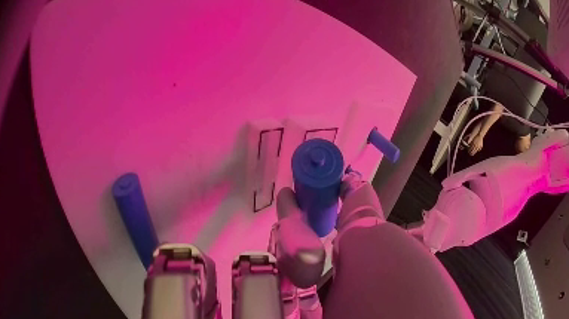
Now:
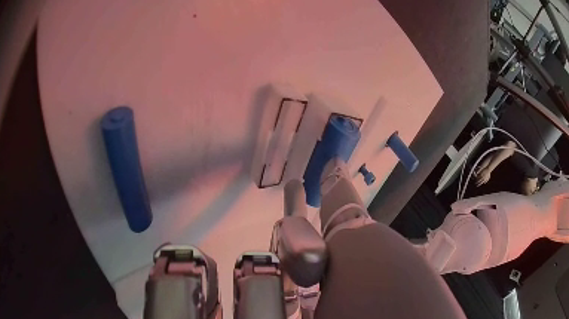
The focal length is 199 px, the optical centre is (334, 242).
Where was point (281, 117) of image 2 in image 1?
[262, 148]
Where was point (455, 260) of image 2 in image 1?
[452, 235]
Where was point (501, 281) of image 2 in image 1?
[509, 244]
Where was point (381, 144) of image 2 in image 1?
[362, 143]
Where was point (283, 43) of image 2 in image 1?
[253, 84]
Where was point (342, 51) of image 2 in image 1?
[307, 73]
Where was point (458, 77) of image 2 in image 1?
[429, 59]
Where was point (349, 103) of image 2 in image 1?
[324, 116]
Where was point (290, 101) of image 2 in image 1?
[268, 132]
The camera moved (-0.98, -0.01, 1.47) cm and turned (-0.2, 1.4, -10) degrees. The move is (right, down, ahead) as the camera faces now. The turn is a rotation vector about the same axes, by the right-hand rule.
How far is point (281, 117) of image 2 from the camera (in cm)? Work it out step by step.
In image 1: (262, 148)
Lens distortion: too large to triangulate
Depth by eye: about 10.0 cm
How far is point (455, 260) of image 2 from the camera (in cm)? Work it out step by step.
In image 1: (452, 235)
Lens distortion: too large to triangulate
Depth by eye: about 32.6 cm
